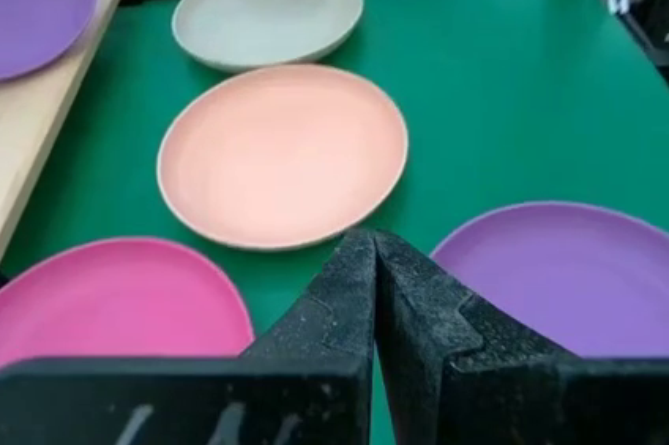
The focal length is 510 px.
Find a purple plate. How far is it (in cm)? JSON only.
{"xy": [590, 275], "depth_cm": 32.3}
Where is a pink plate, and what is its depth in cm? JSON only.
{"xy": [127, 297], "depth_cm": 34.6}
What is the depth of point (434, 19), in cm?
53.4
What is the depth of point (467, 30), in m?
0.516
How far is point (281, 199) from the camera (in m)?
0.389
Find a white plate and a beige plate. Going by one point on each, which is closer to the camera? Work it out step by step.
White plate: at (250, 24), depth ≈ 54.2 cm
Beige plate: at (281, 158), depth ≈ 41.8 cm
Depths: 41.8 < 54.2
Closer to the camera: beige plate
